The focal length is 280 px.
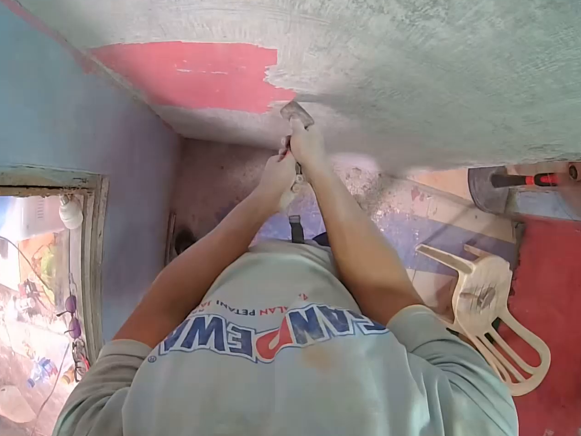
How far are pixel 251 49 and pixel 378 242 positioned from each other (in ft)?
1.239

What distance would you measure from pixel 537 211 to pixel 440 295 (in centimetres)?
85.4

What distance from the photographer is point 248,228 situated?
456 mm

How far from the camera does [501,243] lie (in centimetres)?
157.3

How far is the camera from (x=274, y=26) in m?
0.343

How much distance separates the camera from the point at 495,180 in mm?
1322

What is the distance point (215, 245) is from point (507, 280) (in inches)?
55.80

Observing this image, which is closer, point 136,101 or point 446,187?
point 136,101

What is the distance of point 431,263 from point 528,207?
0.758m

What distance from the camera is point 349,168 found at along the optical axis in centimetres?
139.3

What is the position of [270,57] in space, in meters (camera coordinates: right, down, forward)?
(-0.033, -0.285, 0.439)

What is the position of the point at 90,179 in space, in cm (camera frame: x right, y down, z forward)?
(-51.0, -11.1, 58.7)

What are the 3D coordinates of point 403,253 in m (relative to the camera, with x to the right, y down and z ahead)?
(0.621, 0.188, 1.448)

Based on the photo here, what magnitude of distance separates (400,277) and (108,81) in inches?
28.56

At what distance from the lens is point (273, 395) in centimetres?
18.6

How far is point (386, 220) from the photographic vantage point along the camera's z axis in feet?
4.672

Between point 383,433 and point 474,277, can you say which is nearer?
point 383,433

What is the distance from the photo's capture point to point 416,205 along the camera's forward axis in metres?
1.443

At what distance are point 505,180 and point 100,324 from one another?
6.656 feet

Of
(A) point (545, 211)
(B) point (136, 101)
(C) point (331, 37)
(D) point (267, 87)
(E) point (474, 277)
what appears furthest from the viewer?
(A) point (545, 211)

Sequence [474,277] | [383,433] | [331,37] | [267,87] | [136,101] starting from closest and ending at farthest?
1. [383,433]
2. [331,37]
3. [267,87]
4. [136,101]
5. [474,277]

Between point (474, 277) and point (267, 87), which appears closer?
point (267, 87)

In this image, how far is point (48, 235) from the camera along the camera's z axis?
2.490ft
